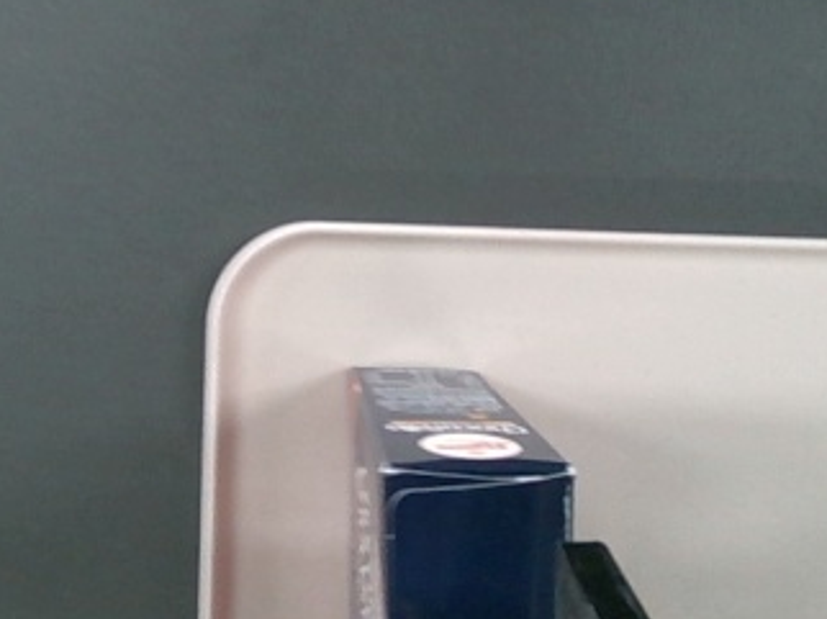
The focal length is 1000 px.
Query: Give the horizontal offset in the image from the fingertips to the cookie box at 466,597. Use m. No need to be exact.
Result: Right 0.04 m
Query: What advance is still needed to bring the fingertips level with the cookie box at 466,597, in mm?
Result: 18 mm
